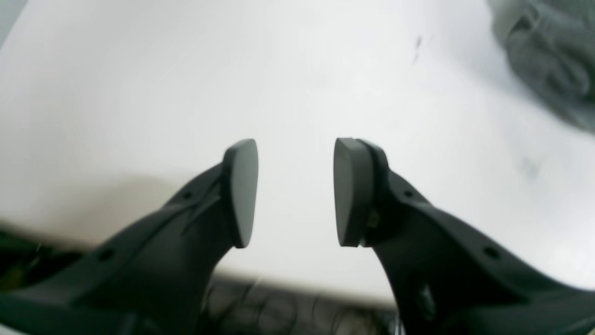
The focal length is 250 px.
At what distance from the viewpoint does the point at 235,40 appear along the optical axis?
229mm

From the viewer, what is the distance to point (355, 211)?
0.285 feet

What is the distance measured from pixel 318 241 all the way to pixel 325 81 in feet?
0.415

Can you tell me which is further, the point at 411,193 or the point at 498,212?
the point at 498,212

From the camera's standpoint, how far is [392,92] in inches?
7.81

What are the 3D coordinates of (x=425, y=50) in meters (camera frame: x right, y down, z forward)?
(0.101, -0.098, 0.206)

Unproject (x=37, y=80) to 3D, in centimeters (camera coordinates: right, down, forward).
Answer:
(-25.3, -8.6, 23.6)

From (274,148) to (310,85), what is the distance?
2.40 inches

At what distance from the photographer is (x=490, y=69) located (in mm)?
195

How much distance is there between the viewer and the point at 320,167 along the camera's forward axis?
188mm

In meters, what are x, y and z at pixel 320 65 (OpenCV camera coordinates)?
(0.015, -0.088, 0.212)

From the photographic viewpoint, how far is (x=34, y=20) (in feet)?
0.821

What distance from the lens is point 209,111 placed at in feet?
0.695

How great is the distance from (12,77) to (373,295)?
0.374 meters

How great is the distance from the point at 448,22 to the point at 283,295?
0.250m

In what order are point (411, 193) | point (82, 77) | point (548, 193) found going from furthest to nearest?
point (82, 77) > point (548, 193) > point (411, 193)

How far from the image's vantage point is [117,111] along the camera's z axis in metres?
0.222

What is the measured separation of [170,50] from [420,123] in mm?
229

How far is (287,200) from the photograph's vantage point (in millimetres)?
184

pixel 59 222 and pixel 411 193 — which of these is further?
pixel 59 222

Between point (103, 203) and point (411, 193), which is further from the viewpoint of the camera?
point (103, 203)

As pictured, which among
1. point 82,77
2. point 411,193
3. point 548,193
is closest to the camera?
point 411,193

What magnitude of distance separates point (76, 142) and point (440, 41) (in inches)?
12.62
